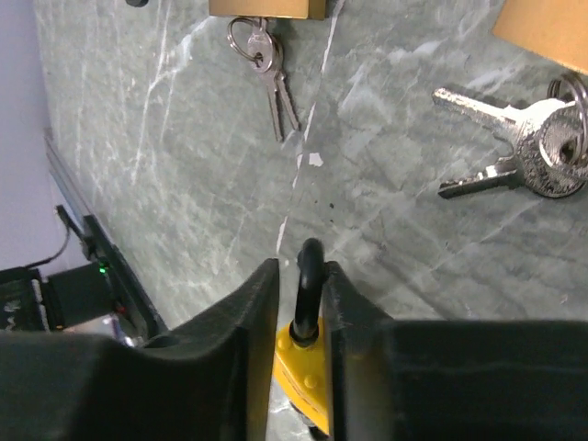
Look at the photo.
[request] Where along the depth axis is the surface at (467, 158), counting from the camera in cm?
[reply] About 11.8 centimetres.
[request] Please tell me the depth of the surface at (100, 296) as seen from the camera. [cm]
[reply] About 44.5 centimetres.
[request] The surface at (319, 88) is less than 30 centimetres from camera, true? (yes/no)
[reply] Yes.
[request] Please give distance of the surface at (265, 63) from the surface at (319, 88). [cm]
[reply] About 2.7 centimetres.
